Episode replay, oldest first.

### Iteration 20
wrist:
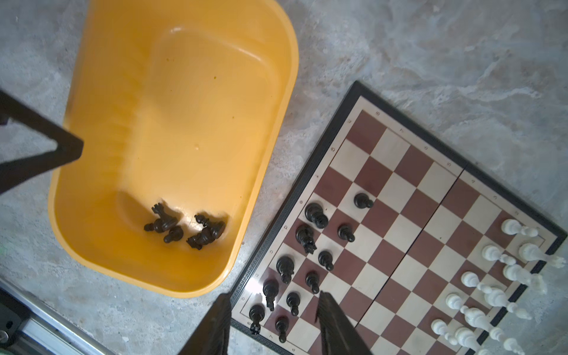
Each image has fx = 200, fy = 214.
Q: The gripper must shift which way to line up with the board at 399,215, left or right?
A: right

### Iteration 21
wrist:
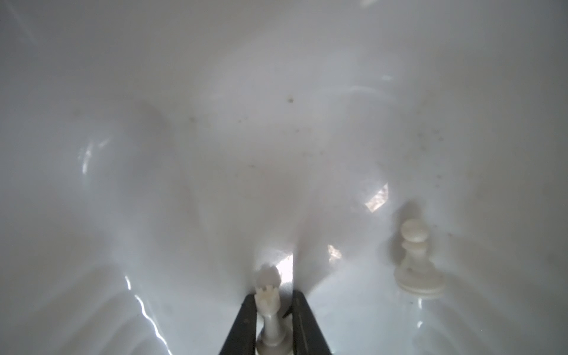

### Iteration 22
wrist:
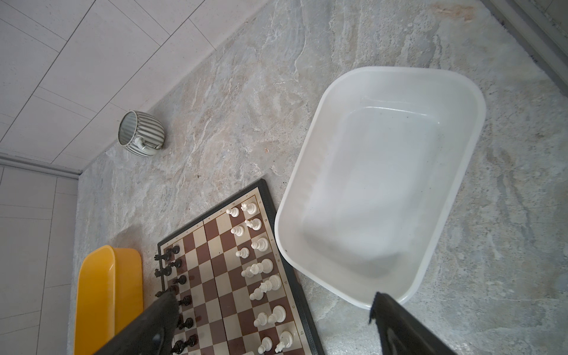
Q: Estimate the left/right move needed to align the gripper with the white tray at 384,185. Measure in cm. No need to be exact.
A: 15 to the right
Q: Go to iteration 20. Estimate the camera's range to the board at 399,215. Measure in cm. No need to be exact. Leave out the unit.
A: 22
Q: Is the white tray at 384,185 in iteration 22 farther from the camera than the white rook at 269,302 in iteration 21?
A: Yes
